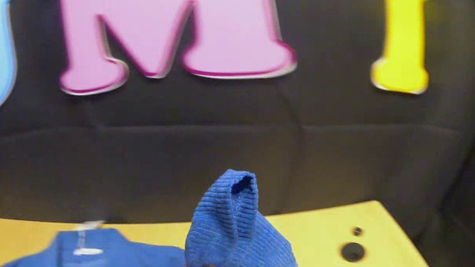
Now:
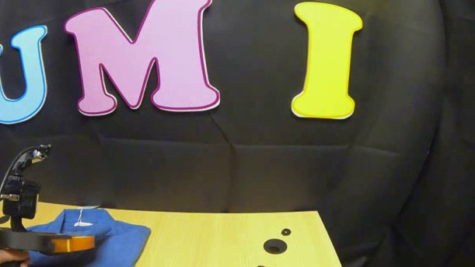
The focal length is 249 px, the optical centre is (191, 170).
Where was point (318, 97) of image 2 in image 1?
[397, 67]
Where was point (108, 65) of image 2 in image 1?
[111, 16]
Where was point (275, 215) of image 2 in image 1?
[336, 211]
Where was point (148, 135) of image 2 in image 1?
[176, 117]
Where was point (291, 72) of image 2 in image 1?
[371, 35]
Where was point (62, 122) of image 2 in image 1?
[40, 111]
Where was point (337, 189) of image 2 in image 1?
[398, 176]
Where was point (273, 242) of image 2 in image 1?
[350, 247]
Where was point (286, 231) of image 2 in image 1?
[357, 231]
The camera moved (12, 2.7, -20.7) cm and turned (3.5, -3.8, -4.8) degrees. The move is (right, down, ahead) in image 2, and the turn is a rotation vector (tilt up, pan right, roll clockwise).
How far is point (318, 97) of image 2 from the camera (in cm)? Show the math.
Same point in image 1: (397, 67)
Lens distortion: too large to triangulate
Estimated depth: about 49.3 cm
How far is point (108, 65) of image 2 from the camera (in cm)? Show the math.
Same point in image 1: (111, 16)
Lens distortion: too large to triangulate
Estimated depth: about 51.5 cm
